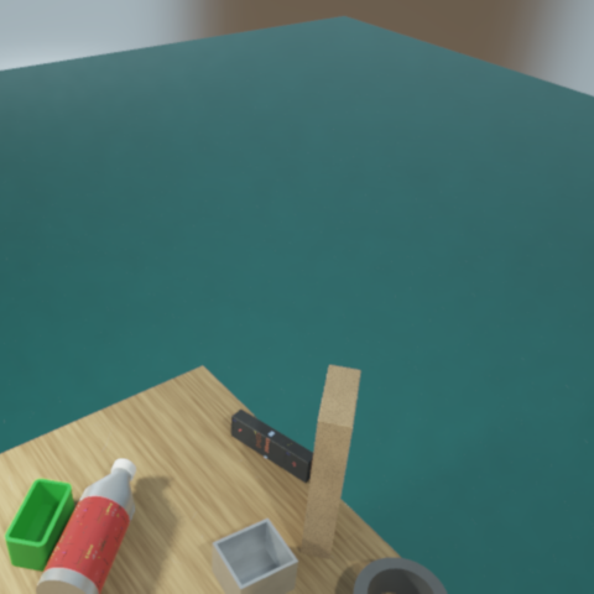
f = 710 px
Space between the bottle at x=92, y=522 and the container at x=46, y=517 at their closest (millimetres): 11
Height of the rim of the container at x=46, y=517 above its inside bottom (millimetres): 44
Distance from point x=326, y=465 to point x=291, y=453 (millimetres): 181
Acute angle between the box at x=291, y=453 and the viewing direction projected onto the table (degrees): 57
